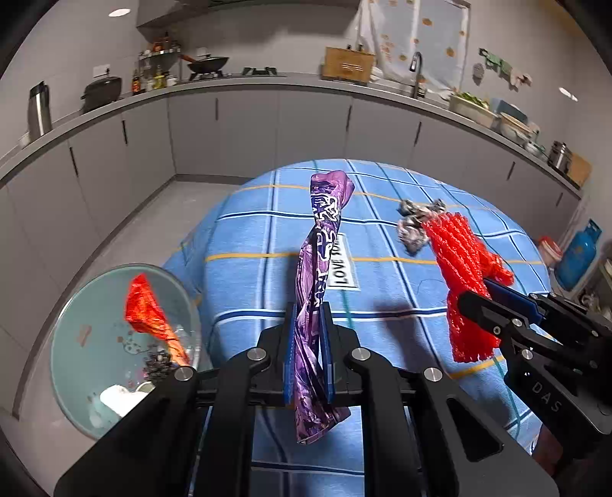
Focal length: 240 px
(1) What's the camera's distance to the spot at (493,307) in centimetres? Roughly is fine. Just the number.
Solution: 11
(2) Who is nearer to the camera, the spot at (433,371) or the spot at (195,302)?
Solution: spot at (433,371)
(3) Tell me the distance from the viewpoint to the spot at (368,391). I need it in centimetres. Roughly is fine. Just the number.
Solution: 6
